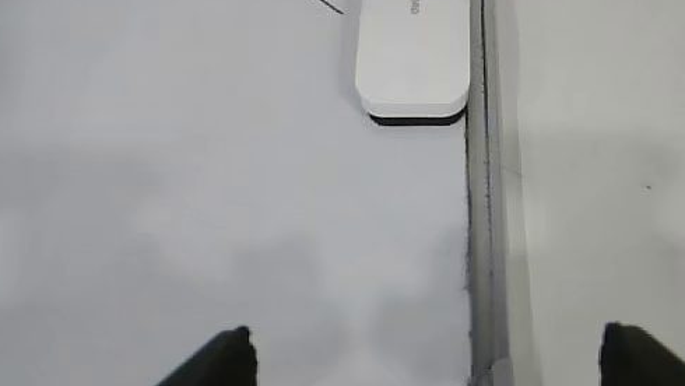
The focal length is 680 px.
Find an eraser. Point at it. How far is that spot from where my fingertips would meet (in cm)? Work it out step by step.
Where the fingertips would meet: at (424, 371), depth ≈ 12.1 cm
Eraser: at (415, 28), depth ≈ 38.5 cm
Forward = object depth - fingertip depth = 38.5 - 12.1 = 26.4 cm
Right of the fingertips ≈ -0.7 cm
Down from the fingertips ≈ -13.7 cm
Straight-line distance = √(forward² + right² + down²) = √(26.4² + (-0.7)² + (-13.7)²) = 29.8 cm
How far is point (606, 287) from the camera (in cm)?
33.5
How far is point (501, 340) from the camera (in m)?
0.320
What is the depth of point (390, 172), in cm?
36.5
